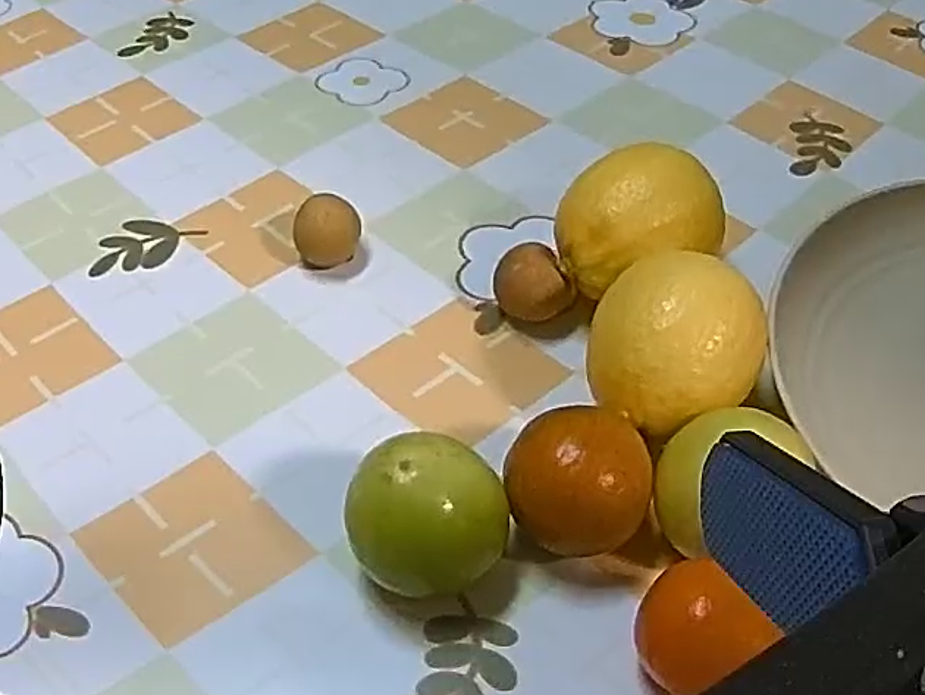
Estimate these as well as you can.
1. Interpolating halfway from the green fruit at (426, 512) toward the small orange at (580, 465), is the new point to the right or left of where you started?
right
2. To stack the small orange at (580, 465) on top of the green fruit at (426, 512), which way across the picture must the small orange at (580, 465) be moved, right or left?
left
